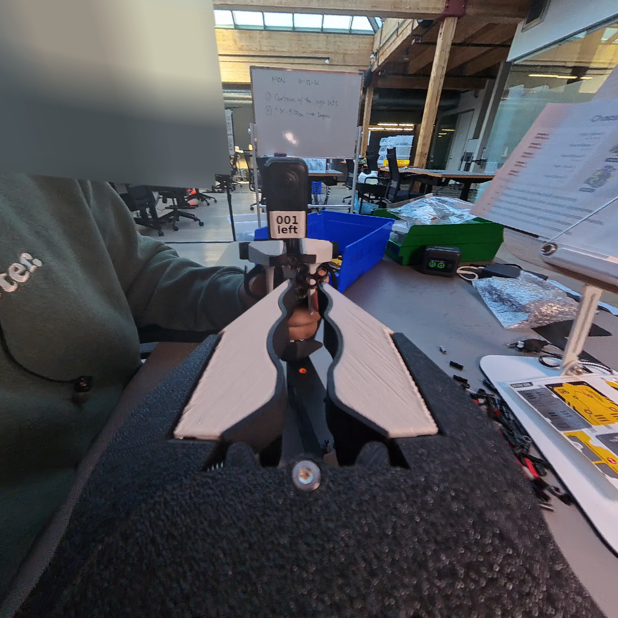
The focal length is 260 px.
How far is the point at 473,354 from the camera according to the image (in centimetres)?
36.2

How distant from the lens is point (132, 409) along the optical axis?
0.28 m

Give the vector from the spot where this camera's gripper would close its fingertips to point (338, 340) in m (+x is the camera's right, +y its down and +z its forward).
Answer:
(0.011, 0.026, -0.057)

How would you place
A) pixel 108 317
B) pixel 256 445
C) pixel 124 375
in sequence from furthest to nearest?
pixel 124 375 → pixel 108 317 → pixel 256 445

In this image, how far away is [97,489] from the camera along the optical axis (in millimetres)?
53

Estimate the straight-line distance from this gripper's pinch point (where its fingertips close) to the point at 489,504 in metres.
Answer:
0.12

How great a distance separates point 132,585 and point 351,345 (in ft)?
0.24

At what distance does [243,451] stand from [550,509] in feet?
0.90

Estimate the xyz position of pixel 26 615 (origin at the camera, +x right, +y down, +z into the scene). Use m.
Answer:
(-0.042, 0.046, 0.039)

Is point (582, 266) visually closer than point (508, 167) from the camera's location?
Yes

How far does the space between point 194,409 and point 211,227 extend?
13.482 ft

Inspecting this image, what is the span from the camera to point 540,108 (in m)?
4.15

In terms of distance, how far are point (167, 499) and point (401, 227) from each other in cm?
70.1

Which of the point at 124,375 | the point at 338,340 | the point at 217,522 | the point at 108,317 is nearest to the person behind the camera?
the point at 217,522

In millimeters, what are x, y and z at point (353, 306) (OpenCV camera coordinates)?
(19, -1, 111)

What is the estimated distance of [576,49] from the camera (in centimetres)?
372.9

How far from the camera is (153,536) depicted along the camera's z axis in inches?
1.72

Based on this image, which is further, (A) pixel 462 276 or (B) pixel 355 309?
(A) pixel 462 276

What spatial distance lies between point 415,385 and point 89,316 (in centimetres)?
27.2

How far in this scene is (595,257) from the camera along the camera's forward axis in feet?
0.67

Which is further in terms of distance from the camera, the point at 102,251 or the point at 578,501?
the point at 102,251

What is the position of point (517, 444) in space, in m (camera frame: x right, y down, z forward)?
(0.191, 0.124, 0.238)

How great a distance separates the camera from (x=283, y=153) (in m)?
2.25

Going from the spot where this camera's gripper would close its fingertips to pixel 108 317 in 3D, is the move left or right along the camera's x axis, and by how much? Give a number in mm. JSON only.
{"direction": "left", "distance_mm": 198}

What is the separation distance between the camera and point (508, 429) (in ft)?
0.84

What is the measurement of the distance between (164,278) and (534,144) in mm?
479

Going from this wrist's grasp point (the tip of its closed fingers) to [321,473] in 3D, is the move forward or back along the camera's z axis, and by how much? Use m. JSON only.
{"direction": "back", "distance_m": 0.100}
